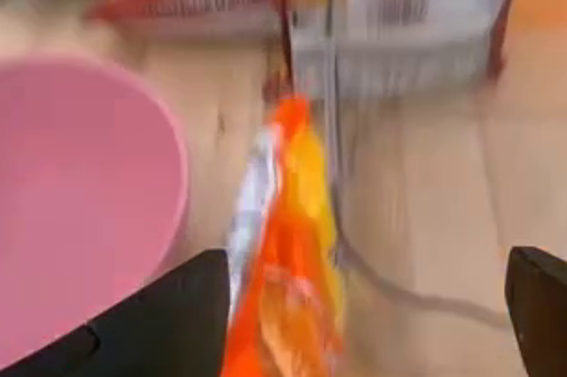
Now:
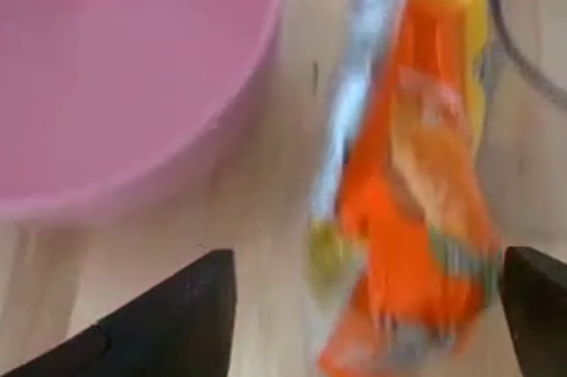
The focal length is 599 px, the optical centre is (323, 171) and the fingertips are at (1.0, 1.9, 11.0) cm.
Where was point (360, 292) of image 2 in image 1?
out of view
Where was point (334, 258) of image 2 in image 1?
out of view
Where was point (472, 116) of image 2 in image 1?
[328, 296]
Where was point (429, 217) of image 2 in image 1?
out of view
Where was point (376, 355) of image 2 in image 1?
out of view
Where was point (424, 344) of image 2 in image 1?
out of view
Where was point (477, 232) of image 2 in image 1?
out of view
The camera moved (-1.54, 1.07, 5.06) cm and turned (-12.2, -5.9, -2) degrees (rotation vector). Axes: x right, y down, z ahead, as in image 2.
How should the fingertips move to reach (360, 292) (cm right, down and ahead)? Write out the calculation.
Match in image 1: out of view, so can't triangulate
Estimated depth ≈ 11.0 cm
Right of the camera = (x - centre x) × depth / focal length = (360 - 323) × 11.0 / 599 = 0.7 cm
Down from the camera = (y - centre y) × depth / focal length = (292 - 171) × 11.0 / 599 = 2.2 cm
Offset = (right, down, depth) - fingertips = (0.7, 2.2, 11.0) - (1.0, 1.9, 11.0) = (-0.3, 0.3, 0.0) cm
If I closed now, would that point be between the fingertips? yes
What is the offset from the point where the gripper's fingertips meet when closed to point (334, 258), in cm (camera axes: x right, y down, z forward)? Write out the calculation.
Match in image 1: out of view, so can't triangulate
Estimated depth ≈ 11.2 cm
Right of the camera = (x - centre x) × depth / focal length = (334 - 323) × 11.2 / 599 = 0.2 cm
Down from the camera = (y - centre y) × depth / focal length = (258 - 171) × 11.2 / 599 = 1.6 cm
Offset = (right, down, depth) - fingertips = (0.2, 1.6, 11.2) - (1.0, 1.9, 11.0) = (-0.8, -0.3, 0.2) cm
If I closed now, would that point be between the fingertips? yes
